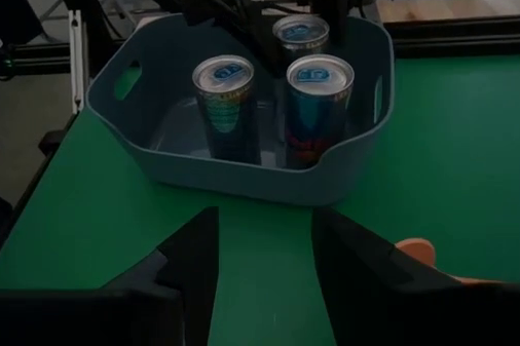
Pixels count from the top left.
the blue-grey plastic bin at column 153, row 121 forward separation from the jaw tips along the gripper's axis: 32.0 cm
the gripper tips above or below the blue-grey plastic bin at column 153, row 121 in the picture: Below
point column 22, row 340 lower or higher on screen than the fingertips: Lower
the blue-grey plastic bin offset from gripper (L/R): Left by 10.3 cm
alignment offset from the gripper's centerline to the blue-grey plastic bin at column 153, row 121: Left by 10.3 cm, down by 4.4 cm
